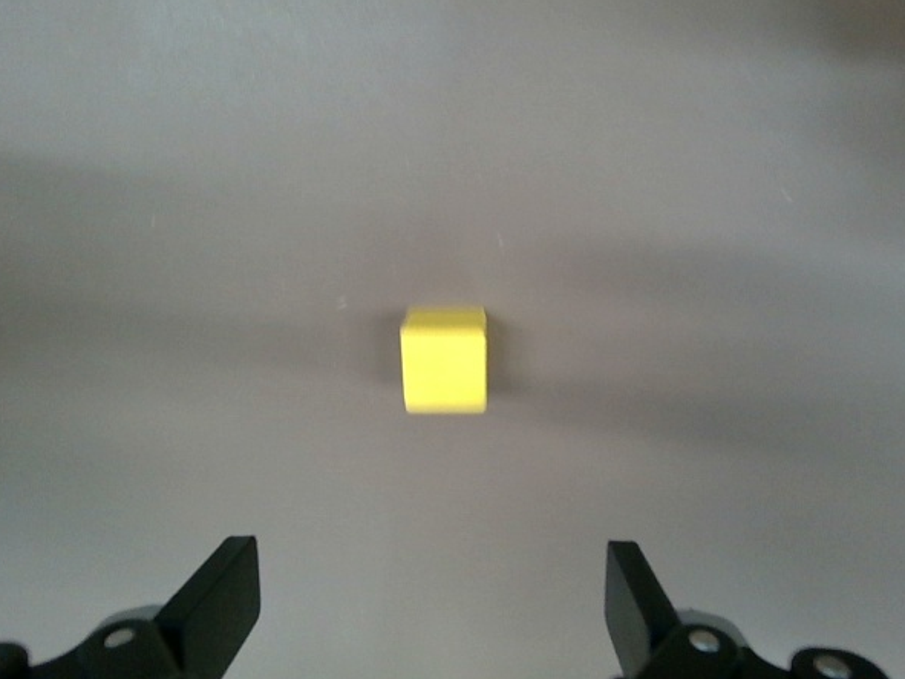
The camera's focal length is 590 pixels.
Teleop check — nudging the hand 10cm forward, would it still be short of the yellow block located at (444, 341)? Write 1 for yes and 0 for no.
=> 1
